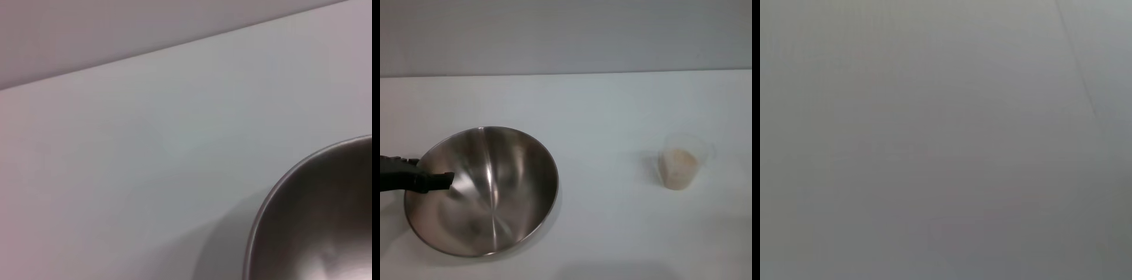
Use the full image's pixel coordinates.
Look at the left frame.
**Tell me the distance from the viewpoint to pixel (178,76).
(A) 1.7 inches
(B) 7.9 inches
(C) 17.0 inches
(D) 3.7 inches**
C

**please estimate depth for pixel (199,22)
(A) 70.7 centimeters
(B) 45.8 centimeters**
B

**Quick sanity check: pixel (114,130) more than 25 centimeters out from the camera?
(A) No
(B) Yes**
B

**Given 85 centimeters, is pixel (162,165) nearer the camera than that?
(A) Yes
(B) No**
A

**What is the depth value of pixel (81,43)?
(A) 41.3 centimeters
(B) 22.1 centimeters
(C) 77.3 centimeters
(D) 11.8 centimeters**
A

